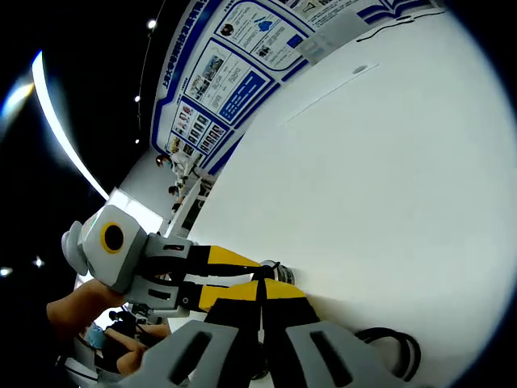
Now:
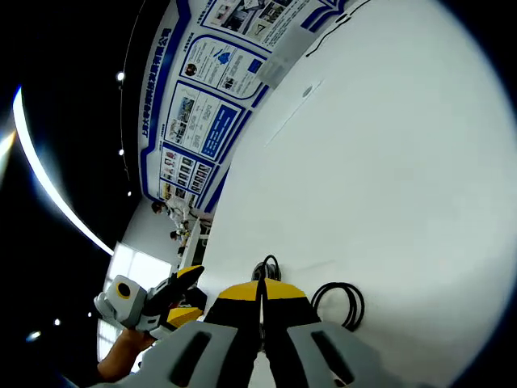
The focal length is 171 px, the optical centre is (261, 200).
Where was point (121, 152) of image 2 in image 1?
[137, 98]
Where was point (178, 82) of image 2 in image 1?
[210, 40]
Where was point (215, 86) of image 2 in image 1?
[248, 51]
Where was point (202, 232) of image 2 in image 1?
[201, 193]
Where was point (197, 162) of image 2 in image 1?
[212, 123]
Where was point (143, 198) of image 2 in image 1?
[150, 148]
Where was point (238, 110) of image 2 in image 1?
[267, 80]
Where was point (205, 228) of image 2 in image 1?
[205, 189]
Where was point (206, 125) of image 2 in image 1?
[230, 88]
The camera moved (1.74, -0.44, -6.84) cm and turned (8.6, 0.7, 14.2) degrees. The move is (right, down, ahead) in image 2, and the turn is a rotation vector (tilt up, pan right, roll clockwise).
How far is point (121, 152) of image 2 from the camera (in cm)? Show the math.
In image 1: (137, 98)
Lens distortion: too large to triangulate
Depth ≈ 213.2 cm
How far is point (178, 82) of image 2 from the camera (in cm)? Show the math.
In image 1: (210, 40)
Lens distortion: too large to triangulate
Depth ≈ 167.6 cm
